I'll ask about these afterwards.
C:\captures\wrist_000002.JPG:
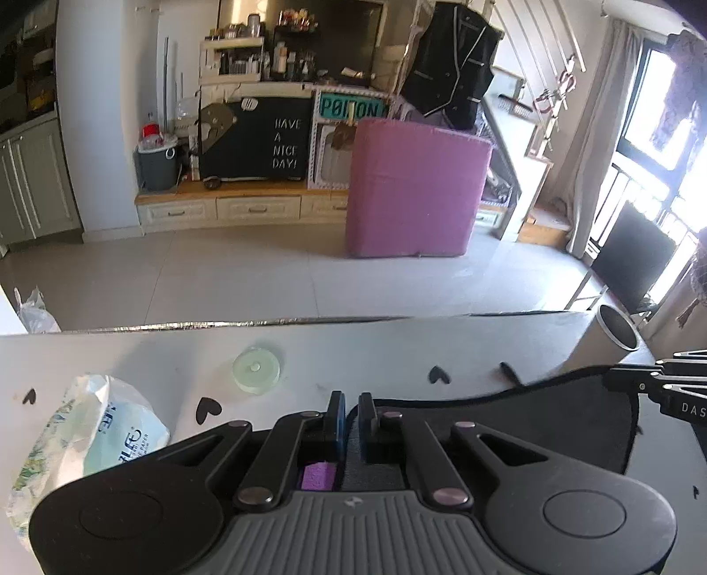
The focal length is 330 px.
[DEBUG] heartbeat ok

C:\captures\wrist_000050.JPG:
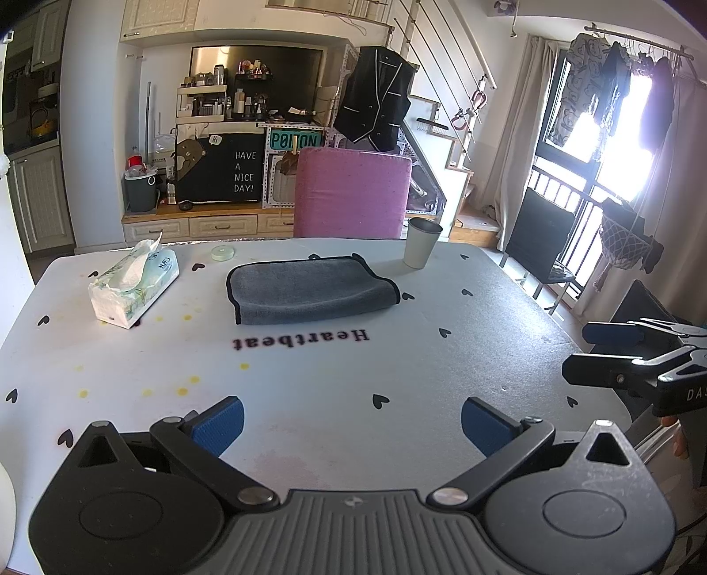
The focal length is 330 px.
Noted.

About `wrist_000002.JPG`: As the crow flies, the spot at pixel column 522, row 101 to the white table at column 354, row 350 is 1.96 metres.
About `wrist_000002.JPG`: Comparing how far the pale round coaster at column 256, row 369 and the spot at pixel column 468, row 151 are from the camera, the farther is the spot at pixel column 468, row 151.
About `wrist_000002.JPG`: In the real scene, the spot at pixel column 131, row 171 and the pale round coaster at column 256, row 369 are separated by 1.77 metres, point to point.
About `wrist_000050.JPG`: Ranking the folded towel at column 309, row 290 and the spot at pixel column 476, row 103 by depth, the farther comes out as the spot at pixel column 476, row 103.
